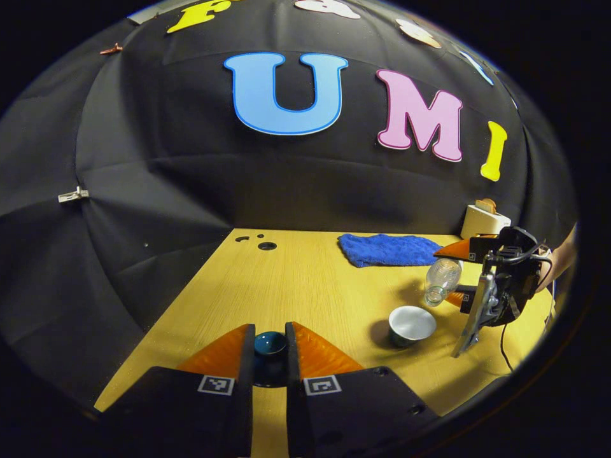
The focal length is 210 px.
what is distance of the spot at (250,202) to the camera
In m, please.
0.60
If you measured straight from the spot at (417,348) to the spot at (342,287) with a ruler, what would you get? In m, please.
0.22
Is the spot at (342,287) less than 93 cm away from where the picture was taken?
Yes.
